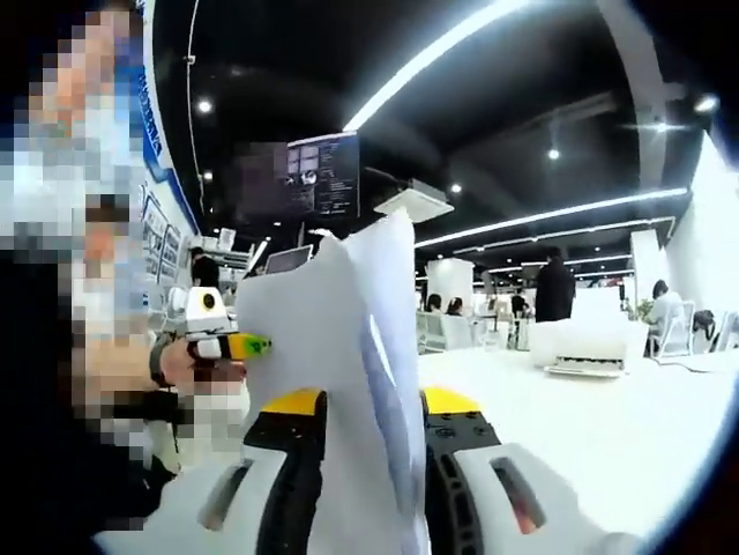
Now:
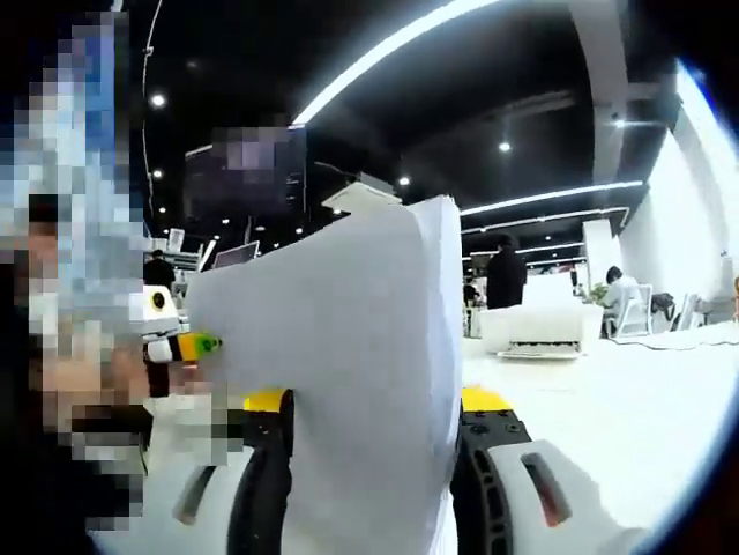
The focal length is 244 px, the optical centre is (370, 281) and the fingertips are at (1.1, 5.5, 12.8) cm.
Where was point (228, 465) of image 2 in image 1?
[260, 468]
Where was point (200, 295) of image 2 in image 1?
[246, 299]
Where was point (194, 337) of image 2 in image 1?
[244, 337]
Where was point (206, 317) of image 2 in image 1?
[253, 320]
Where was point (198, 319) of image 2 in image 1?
[245, 322]
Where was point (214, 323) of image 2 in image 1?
[261, 326]
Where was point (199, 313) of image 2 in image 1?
[246, 317]
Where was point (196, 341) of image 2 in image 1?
[246, 342]
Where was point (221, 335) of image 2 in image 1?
[270, 337]
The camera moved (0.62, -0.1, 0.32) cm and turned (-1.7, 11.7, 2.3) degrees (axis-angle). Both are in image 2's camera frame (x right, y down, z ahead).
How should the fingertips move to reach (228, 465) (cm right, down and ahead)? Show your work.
Match in image 1: (260, 468)
Lens distortion: too large to triangulate
Depth ~ 17.1 cm
Right of the camera ~ -15.3 cm
Down from the camera ~ 19.8 cm
From the fingertips = (right, down, depth) - fingertips = (-15.3, 19.8, 17.1) - (1.1, 5.5, 12.8) = (-16.4, 14.3, 4.3) cm
Between the fingers? no
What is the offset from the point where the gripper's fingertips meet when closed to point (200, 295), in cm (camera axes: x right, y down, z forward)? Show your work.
Match in image 1: (246, 299)
Lens distortion: too large to triangulate
Depth ~ 21.8 cm
Right of the camera ~ -18.4 cm
Down from the camera ~ 1.6 cm
From the fingertips = (right, down, depth) - fingertips = (-18.4, 1.6, 21.8) - (1.1, 5.5, 12.8) = (-19.5, -3.9, 9.0) cm
Between the fingers? no
